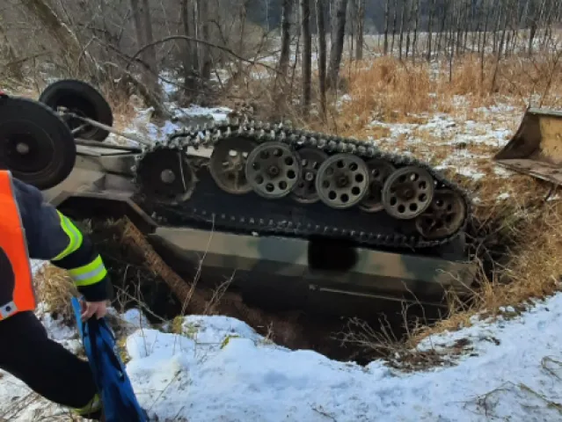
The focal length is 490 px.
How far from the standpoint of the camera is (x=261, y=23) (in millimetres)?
32906

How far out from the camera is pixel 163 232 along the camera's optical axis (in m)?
4.26

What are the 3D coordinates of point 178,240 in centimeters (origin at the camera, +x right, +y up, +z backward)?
(-90, -26, -427)

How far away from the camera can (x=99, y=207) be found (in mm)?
4297

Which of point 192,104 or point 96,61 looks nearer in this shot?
point 96,61

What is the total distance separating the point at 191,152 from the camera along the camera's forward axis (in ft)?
14.4

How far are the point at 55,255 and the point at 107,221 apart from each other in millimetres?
2612

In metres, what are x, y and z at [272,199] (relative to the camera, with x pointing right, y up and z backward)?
(-0.08, 0.10, -4.19)

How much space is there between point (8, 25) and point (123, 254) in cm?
856

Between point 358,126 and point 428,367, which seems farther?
point 358,126

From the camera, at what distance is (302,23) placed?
9.89m

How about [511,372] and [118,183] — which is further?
[118,183]

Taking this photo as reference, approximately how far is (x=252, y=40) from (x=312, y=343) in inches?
970

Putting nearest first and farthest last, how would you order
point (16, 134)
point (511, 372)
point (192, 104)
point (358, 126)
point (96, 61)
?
1. point (511, 372)
2. point (16, 134)
3. point (358, 126)
4. point (96, 61)
5. point (192, 104)

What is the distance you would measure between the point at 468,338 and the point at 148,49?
35.4 ft

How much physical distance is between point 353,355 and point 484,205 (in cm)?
239

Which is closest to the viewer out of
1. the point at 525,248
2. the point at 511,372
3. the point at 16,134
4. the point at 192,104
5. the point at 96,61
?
the point at 511,372

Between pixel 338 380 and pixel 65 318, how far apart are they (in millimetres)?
2337

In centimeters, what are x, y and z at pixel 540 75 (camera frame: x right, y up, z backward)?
(465, 244, -871)

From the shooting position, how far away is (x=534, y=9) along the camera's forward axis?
71.7ft

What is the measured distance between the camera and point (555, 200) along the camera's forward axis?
15.6 ft

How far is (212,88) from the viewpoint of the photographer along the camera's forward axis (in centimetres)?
1587

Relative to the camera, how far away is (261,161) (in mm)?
4066
